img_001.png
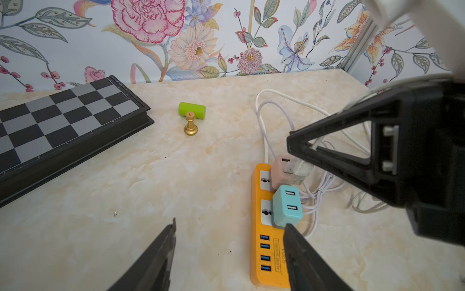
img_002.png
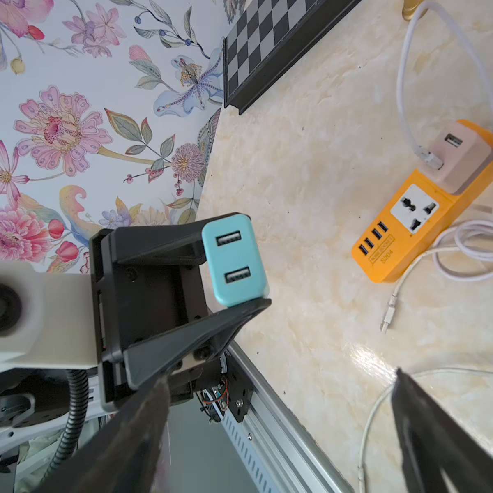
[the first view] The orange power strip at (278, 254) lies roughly 14.8 centimeters from the fingertips.
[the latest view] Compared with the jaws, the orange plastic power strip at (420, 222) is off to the right.
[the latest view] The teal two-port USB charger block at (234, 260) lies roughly 5.6 centimeters from the fingertips.
